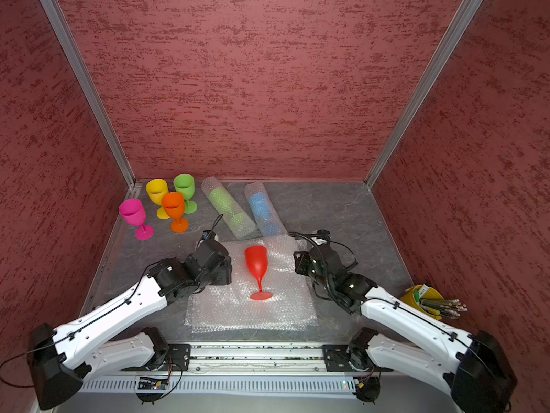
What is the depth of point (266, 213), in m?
1.019
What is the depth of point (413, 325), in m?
0.483
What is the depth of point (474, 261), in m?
0.713
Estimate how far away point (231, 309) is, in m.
0.823
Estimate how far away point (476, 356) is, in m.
0.465
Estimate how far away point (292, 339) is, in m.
0.793
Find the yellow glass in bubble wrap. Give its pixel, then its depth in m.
(156, 189), 1.014 m
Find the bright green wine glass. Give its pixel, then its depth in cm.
(184, 183), 103.9 cm
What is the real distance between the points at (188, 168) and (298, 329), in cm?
82.6
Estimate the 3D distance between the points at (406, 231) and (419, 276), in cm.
17.8
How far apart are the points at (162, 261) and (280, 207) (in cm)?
70.5
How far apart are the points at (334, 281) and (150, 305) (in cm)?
42.7
